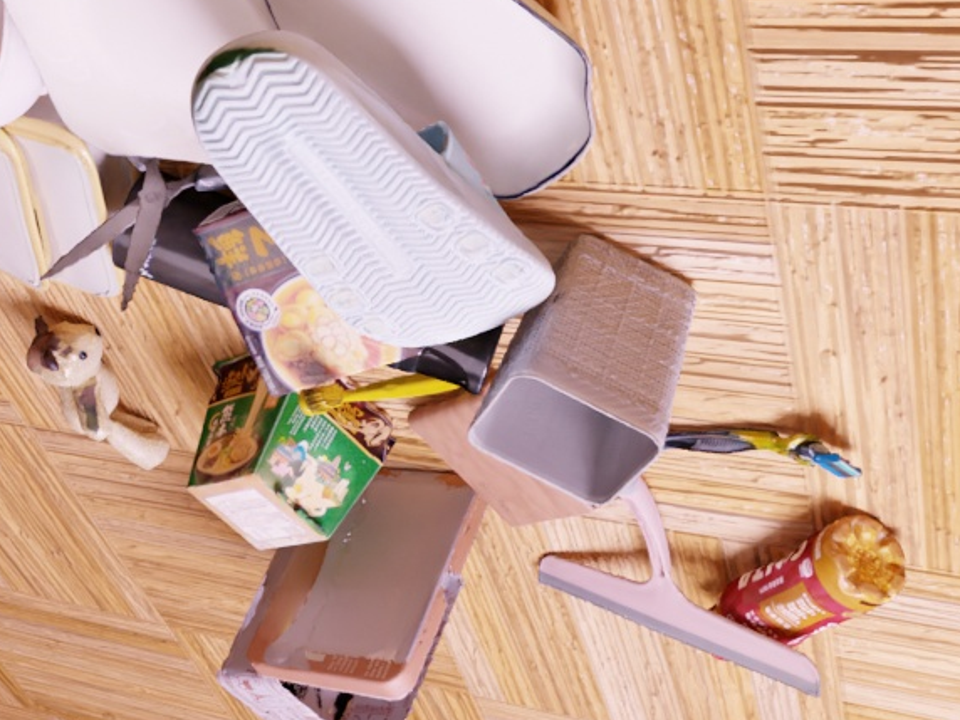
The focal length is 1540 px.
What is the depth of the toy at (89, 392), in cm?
118.9
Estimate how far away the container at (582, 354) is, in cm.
86.6
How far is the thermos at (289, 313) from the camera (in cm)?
94.9
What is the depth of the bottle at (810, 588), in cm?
102.2
